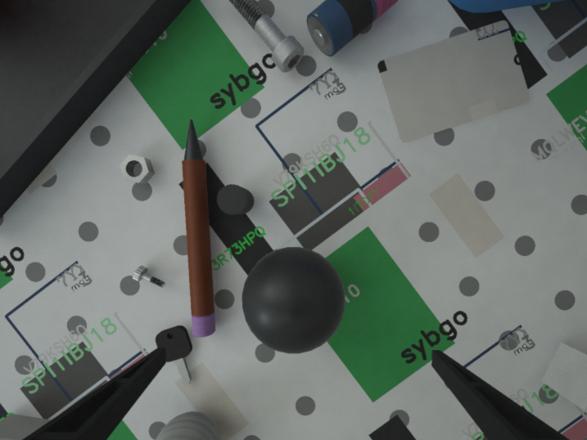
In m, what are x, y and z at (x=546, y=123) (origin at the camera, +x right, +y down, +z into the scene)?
(0.162, -0.062, 0.187)

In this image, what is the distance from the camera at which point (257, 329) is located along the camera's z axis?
0.143 meters

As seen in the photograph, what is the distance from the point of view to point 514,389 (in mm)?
192

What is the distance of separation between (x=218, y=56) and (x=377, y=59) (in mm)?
102

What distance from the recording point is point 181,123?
0.189m

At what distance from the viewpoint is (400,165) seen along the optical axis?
18.9cm

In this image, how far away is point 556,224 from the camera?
0.189 m

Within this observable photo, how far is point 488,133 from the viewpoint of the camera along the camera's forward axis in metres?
0.188

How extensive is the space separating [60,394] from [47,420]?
1.8cm

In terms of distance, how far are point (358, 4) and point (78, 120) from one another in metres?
0.182

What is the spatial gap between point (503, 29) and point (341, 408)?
26.6 centimetres

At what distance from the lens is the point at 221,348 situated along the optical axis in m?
0.193

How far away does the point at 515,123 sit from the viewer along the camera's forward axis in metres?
0.187

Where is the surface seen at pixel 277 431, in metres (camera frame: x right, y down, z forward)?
(-0.011, 0.140, 0.194)
